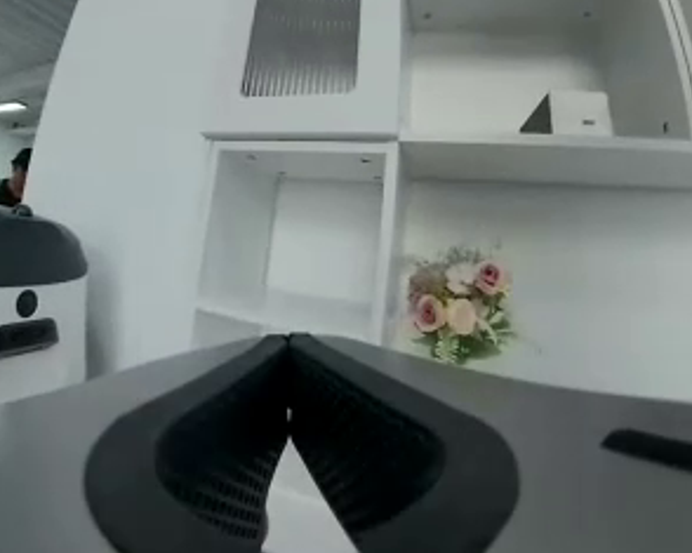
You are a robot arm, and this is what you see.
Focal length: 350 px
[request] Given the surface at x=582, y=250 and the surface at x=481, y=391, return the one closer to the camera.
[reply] It's the surface at x=481, y=391.
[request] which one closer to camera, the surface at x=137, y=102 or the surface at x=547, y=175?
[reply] That's the surface at x=547, y=175.
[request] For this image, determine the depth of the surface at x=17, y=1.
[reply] Looks like 1370 millimetres.
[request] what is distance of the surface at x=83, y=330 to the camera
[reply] 732 millimetres, roughly.
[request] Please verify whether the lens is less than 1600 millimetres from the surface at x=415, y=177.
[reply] yes
